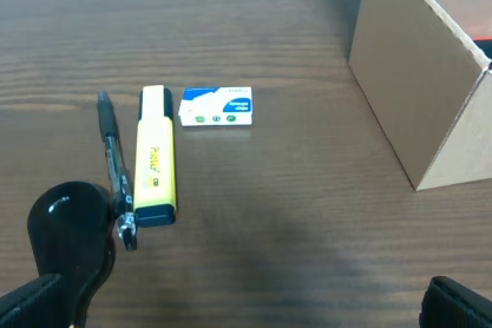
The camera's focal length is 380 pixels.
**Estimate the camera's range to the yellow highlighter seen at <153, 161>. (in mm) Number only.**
249

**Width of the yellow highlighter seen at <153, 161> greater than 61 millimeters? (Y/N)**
N

